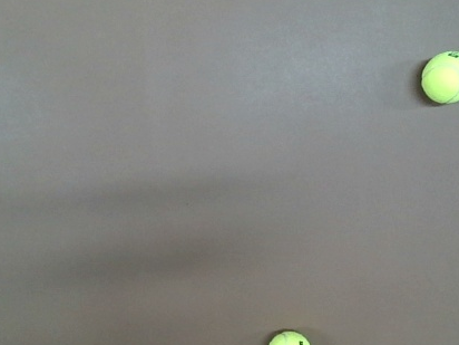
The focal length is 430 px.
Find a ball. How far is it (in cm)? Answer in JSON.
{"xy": [450, 75], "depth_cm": 55.0}
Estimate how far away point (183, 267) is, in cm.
66.3
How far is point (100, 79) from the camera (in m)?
0.62
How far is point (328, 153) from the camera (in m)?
0.62
